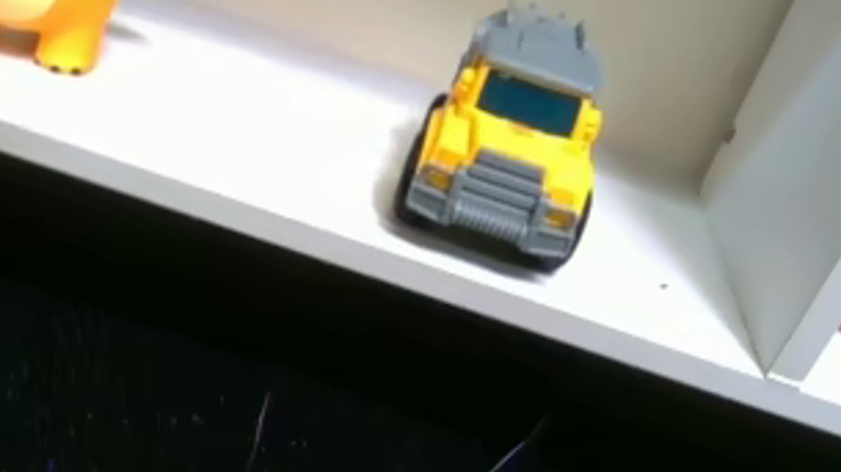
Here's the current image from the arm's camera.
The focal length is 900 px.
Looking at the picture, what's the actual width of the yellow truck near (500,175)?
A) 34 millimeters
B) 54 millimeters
B
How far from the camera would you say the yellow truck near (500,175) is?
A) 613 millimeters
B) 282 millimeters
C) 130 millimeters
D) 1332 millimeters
B
